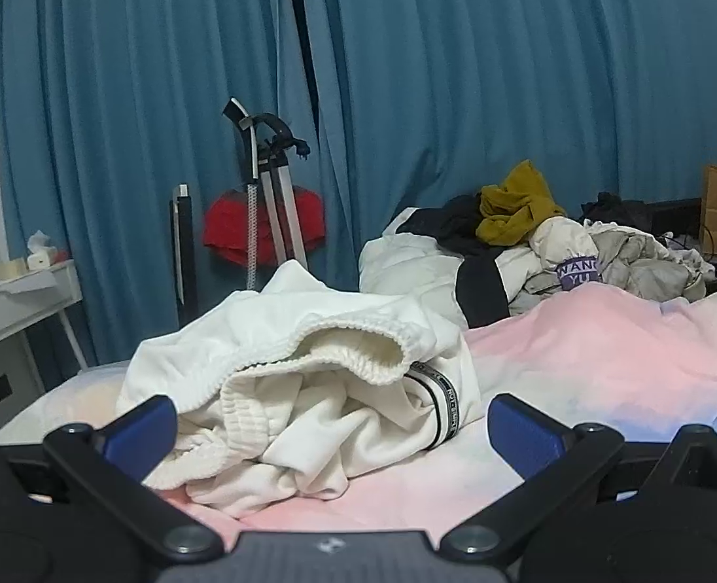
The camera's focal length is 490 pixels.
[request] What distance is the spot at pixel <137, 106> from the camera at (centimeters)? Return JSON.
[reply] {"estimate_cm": 170.0}
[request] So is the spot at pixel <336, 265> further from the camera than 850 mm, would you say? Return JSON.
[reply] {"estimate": true}
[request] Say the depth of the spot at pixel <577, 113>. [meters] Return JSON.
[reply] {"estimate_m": 1.471}
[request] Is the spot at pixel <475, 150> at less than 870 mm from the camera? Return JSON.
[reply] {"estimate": false}
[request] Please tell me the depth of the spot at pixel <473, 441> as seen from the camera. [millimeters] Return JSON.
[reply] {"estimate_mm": 422}
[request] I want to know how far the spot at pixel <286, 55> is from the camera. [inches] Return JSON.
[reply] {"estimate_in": 63.6}
